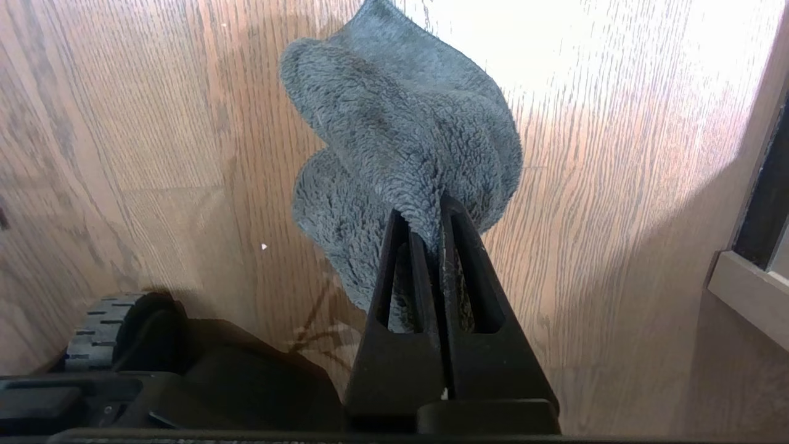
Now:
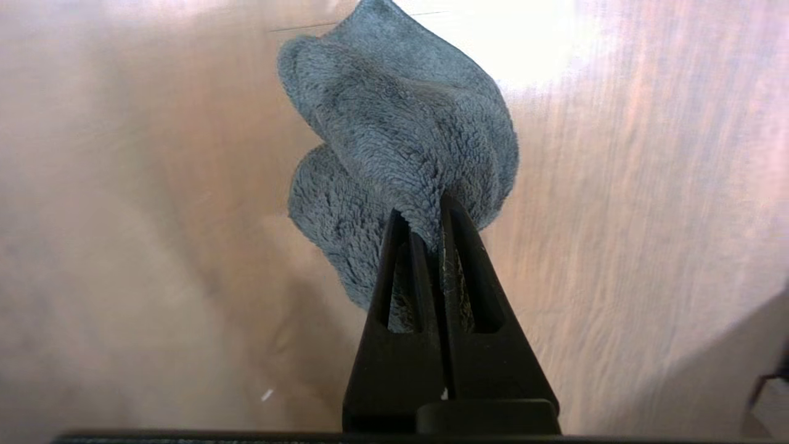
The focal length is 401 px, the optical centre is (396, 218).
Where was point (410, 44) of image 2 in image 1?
moved
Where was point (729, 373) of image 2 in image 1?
[690, 247]
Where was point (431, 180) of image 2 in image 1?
moved
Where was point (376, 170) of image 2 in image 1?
moved
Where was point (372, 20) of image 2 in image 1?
moved
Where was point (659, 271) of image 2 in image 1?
[629, 131]
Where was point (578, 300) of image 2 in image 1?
[557, 156]
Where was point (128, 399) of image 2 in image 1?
[135, 239]
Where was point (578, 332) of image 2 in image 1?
[556, 192]
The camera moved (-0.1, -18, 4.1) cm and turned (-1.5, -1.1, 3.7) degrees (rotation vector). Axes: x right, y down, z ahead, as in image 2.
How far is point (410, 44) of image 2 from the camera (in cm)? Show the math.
In image 1: it moved, so can't triangulate
Estimated depth ≈ 20.0 cm
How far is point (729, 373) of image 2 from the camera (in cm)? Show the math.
In image 1: (690, 247)
Lens distortion: small
Without the rotation = (690, 247) rotated by (1.5, 1.1, -3.7) degrees = (703, 217)
Disparity in y = 217 - 373 = -156 px
Pixels from centre = 217 - 218 = -1 px
Depth = (focal length * move down - pixels from centre * move ahead) / disparity = (401 * (-18) - (-1) * 4.1) / (-156) = (-7218 - (-4.1)) / (-156) = -7213.9 / (-156) = 46.2 cm
